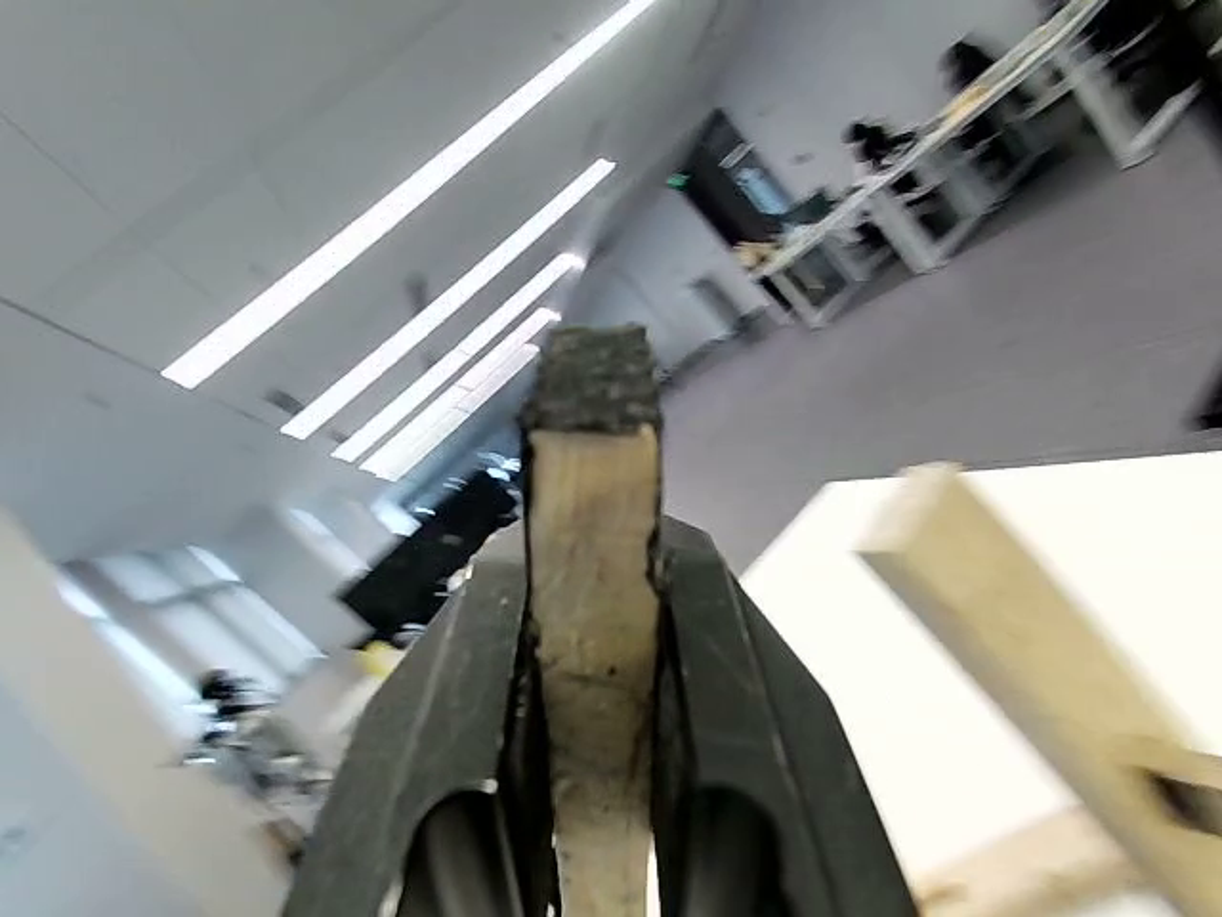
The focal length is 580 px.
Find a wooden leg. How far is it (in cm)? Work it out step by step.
Pixel: (940, 545)
Opposite edges: (1023, 730), (1113, 650)
Size in pixels = sqrt((1113 - 1023)^2 + (730 - 650)^2) = 120 px
True size: about 3.5 cm
Distance = focal length * true size / size in pixels = 580 * 3.5 / 120 = 16.9 cm
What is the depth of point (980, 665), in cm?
16.5
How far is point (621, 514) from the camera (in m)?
0.060
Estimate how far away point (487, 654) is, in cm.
6.4
